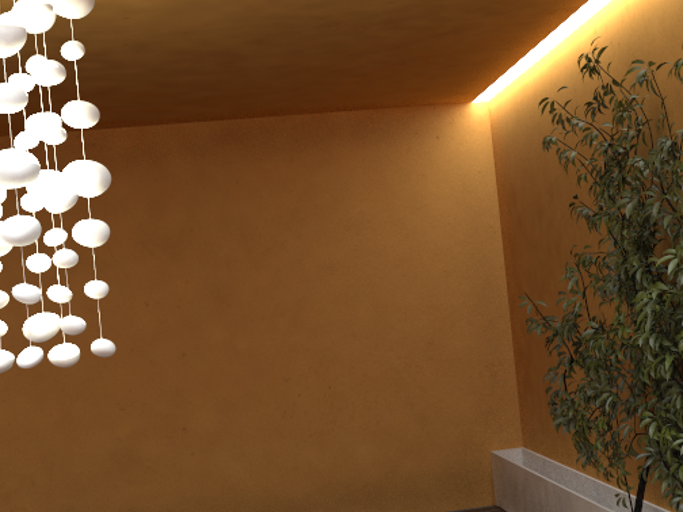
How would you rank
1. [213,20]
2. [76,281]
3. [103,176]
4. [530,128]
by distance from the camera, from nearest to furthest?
[103,176] → [213,20] → [530,128] → [76,281]

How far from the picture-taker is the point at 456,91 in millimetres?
8406

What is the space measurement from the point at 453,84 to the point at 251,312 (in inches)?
86.0

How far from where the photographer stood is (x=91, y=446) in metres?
8.57

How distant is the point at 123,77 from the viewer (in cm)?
696

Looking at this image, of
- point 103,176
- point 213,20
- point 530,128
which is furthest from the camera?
point 530,128

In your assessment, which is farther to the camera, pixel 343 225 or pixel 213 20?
pixel 343 225

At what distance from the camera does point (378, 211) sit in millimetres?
8842

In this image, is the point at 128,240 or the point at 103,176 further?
the point at 128,240

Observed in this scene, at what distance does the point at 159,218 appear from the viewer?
8.69 m

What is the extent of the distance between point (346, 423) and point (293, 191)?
1727mm

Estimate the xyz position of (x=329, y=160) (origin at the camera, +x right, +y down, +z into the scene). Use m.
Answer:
(-0.08, -0.70, 8.82)

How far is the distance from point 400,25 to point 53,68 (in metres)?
2.75

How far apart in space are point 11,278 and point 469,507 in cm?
366

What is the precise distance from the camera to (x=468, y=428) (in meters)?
8.82

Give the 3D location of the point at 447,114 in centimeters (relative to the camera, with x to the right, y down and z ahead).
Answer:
(79, -105, 893)

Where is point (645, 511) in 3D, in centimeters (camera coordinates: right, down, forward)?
(159, 134, 618)

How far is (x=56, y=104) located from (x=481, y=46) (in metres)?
2.67

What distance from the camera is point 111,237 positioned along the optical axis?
865cm

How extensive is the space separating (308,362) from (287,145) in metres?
1.58

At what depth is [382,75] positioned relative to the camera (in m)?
7.56

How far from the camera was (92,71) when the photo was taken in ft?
22.0
